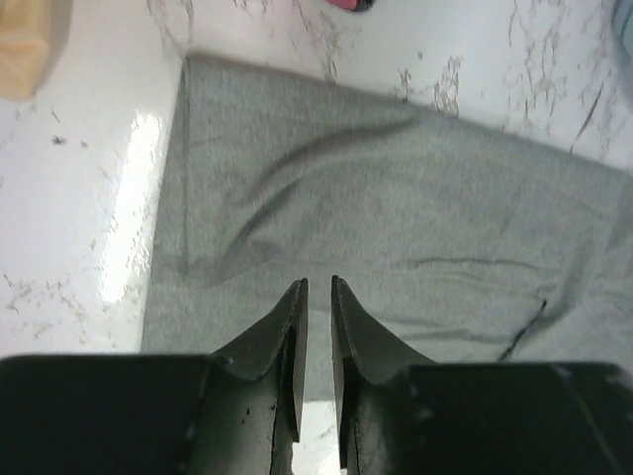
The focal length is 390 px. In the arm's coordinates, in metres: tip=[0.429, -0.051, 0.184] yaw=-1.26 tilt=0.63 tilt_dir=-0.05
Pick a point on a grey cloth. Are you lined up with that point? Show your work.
Grey cloth: pixel (458, 227)
Spot straight below the gripper: (266, 202)
Error right in the image ~ 0.176 m
Error up in the image ~ -0.034 m
Image right, in the arm's axes = (cos(yaw), sin(yaw)) = (cos(-1.26), sin(-1.26)) = (0.306, -0.952)
Image up, in the arm's axes = (-sin(yaw), cos(yaw)) = (0.952, 0.306)
Move = error right * image right + error up * image up = 0.176 * (0.306, -0.952) + (-0.034) * (0.952, 0.306) = (0.021, -0.178) m
New position = tip + move = (0.429, -0.051) + (0.021, -0.178) = (0.450, -0.229) m
Distance to move = sqrt(0.021**2 + (-0.178)**2) = 0.179 m
Lined up (within 0.02 m)? 0.179 >= 0.02, so no
